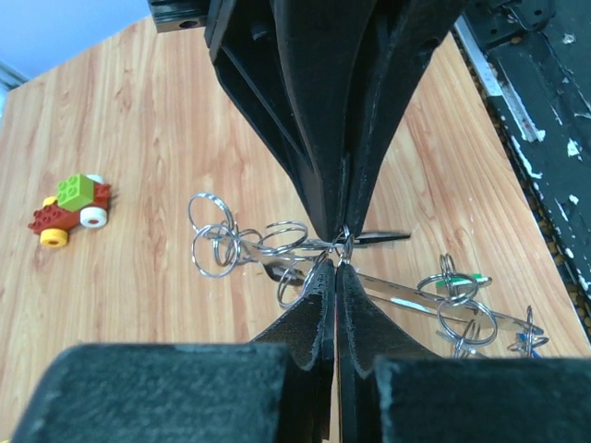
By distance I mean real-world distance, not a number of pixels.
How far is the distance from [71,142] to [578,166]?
0.635 m

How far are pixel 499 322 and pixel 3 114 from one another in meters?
0.832

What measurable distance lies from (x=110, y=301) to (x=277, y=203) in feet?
0.717

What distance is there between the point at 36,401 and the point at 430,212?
323 millimetres

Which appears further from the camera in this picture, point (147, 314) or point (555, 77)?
point (147, 314)

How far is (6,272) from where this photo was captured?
562mm

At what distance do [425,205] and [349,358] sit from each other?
286mm

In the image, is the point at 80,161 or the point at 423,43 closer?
the point at 423,43

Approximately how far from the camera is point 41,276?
529mm

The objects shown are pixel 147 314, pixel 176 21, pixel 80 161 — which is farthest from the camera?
pixel 80 161

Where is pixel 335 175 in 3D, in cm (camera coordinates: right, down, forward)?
(1.3, -1.5, 12.8)

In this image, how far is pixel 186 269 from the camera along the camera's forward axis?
0.427 metres

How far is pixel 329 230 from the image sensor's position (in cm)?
14.6

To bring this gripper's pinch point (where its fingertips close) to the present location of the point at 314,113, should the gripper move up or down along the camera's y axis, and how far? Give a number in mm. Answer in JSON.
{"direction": "up", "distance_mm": 47}

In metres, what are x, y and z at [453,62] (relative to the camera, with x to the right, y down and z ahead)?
(0.153, -0.154, 0.370)

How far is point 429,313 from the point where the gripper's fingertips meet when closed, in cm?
17.8

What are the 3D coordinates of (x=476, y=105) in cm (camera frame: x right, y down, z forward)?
(16.3, -10.5, 34.3)

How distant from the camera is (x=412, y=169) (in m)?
0.350

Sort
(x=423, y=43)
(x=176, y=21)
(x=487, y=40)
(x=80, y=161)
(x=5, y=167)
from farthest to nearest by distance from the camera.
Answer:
(x=5, y=167) → (x=80, y=161) → (x=487, y=40) → (x=176, y=21) → (x=423, y=43)

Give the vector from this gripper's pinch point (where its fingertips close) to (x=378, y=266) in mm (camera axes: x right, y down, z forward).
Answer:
(55, 19, 184)

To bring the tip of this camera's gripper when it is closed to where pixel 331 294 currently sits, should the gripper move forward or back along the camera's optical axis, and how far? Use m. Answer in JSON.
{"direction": "back", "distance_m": 0.038}

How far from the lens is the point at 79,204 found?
0.490m

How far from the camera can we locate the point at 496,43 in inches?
13.96

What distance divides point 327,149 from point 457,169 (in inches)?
9.84

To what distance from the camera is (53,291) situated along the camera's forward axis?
1.663 ft

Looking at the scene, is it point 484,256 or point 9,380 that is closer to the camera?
point 484,256

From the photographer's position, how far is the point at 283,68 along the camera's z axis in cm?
9.2
